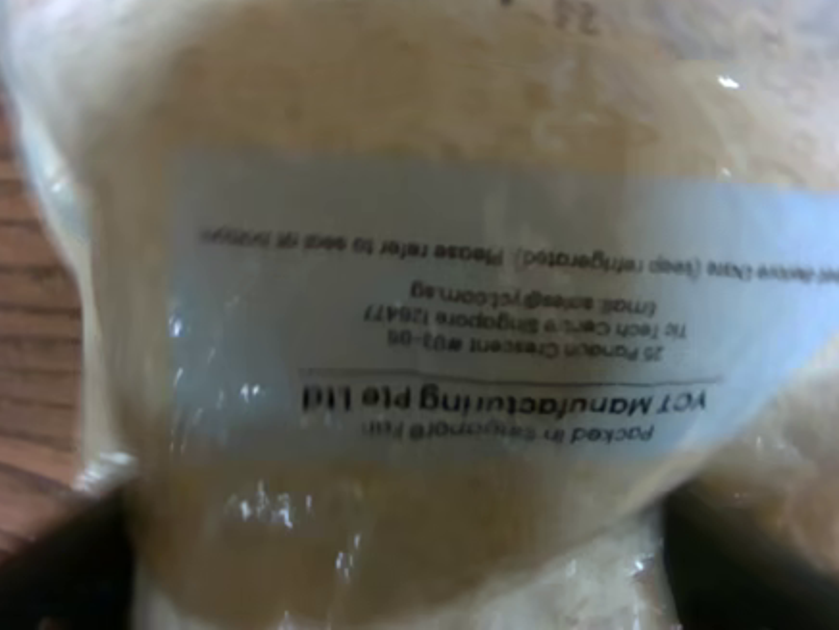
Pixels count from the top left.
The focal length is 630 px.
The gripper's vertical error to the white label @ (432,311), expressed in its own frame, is 0.031 m up.
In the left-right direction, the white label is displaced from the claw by 0.004 m right.
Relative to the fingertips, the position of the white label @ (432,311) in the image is higher.
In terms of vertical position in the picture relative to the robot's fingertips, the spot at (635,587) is further down.
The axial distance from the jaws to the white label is 0.006 m.
